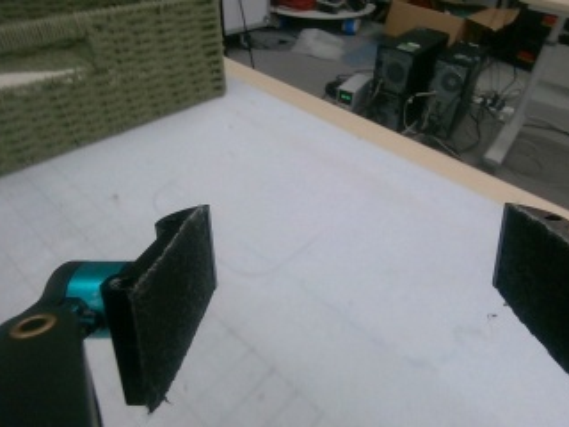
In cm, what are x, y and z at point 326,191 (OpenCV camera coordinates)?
(4.0, -2.1, 36.7)

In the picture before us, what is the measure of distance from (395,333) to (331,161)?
0.204 meters

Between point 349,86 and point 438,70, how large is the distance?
0.382 meters

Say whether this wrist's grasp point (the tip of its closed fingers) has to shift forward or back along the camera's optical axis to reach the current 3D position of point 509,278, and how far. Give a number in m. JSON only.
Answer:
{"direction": "back", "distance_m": 0.019}

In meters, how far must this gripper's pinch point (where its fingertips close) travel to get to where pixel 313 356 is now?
0.157

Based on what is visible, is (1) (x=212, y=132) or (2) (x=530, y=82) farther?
(2) (x=530, y=82)

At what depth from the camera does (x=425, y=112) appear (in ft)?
5.387

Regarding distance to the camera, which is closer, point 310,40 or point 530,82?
point 530,82

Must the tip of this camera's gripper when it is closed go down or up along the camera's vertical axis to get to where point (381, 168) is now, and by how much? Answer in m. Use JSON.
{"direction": "up", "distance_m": 0.054}

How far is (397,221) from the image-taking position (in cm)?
33.7

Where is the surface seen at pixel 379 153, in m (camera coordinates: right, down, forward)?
(0.105, -0.065, 0.417)

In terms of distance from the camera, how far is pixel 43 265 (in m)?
0.296

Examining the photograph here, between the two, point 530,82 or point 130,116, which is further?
point 530,82

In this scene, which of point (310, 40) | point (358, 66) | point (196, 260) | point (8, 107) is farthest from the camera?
point (310, 40)

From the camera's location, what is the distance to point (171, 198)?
1.165ft

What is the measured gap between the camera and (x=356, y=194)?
36.5 cm

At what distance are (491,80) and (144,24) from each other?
2294 mm

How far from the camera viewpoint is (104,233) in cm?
32.1

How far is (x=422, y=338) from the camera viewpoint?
9.94 inches

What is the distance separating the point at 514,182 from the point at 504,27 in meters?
1.291

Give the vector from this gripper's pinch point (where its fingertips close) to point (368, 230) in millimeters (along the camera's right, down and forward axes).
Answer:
(56, 8, 218)

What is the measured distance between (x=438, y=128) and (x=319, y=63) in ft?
3.238

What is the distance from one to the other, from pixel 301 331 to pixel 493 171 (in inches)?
60.65

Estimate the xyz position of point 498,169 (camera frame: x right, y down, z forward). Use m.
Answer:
(0.891, -0.181, 1.539)

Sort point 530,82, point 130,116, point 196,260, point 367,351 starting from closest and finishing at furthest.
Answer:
point 196,260, point 367,351, point 130,116, point 530,82

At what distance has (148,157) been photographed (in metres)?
0.403

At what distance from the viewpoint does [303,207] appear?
1.149ft
